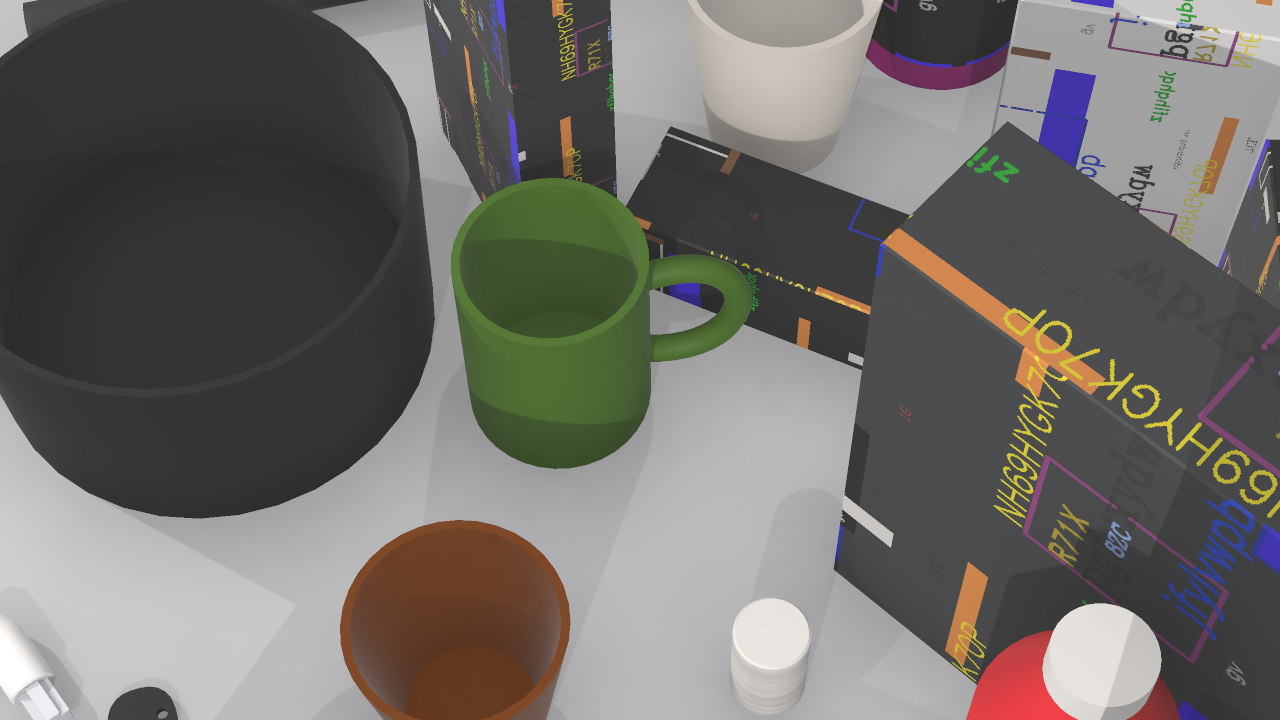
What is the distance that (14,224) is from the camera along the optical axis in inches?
34.83

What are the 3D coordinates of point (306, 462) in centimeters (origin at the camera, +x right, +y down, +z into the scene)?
(-11.8, 3.6, 83.6)

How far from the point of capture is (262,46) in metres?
0.87

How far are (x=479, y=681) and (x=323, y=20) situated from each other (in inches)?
9.50

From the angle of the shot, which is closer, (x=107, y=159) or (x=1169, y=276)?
(x=1169, y=276)

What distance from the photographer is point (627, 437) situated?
2.826ft

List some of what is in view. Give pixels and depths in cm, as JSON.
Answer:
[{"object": "mug", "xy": [565, 287], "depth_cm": 87.2}, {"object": "cup", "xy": [456, 625], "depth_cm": 80.8}]

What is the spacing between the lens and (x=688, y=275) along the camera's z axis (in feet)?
2.66

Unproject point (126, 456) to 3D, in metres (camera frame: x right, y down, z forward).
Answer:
(-0.176, 0.033, 0.809)

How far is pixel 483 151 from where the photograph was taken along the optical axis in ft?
2.86

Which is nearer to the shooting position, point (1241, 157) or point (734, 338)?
point (1241, 157)

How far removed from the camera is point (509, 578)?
2.556 feet

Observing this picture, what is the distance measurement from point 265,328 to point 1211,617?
0.39 m

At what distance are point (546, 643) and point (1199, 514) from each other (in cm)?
24.2

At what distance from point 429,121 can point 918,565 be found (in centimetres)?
28.6

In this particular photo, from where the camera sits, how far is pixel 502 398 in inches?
32.43

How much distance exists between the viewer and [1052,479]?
67.2 centimetres

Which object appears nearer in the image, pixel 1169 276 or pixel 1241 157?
pixel 1169 276
